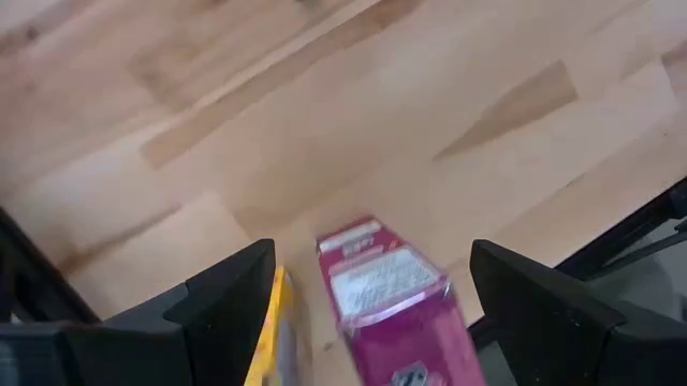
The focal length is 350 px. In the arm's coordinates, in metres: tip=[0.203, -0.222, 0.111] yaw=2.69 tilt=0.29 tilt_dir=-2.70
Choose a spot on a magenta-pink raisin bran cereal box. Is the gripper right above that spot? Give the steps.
Magenta-pink raisin bran cereal box: at (392, 306)
Where the gripper would land: (327, 201)
Error right in the image: about 0.007 m
Error up in the image: about -0.021 m
Image right, in the arm's axes = (cos(yaw), sin(yaw)) = (cos(2.69), sin(2.69)) = (-0.900, 0.436)
Image up, in the arm's axes = (-sin(yaw), cos(yaw)) = (-0.436, -0.900)
Move = error right * image right + error up * image up = 0.007 * (-0.900, 0.436) + (-0.021) * (-0.436, -0.900) = (0.003, 0.022) m
New position = tip + move = (0.203, -0.222) + (0.003, 0.022) = (0.206, -0.200) m
Length of the move = sqrt(0.003^2 + 0.022^2) = 0.022 m
Lined up (within 0.02 m)? 0.022 >= 0.02, so no
